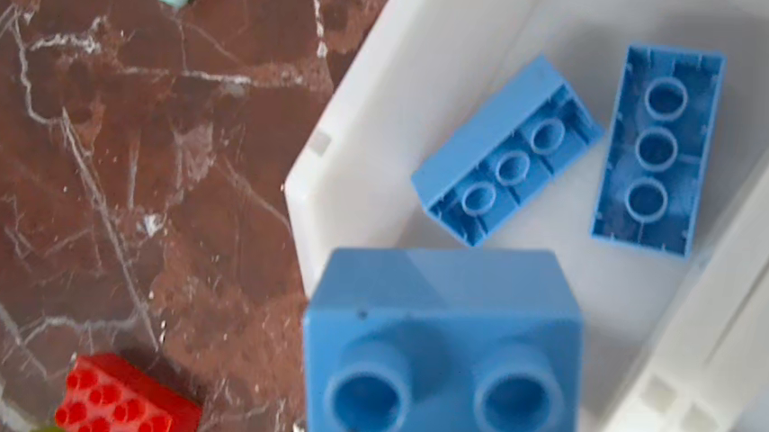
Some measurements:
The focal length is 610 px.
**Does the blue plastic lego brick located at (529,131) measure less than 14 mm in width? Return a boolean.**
false

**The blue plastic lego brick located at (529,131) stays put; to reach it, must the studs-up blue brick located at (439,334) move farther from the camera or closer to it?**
farther

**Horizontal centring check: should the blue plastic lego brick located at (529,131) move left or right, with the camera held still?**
left

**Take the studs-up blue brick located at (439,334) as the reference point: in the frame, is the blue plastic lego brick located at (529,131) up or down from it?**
up

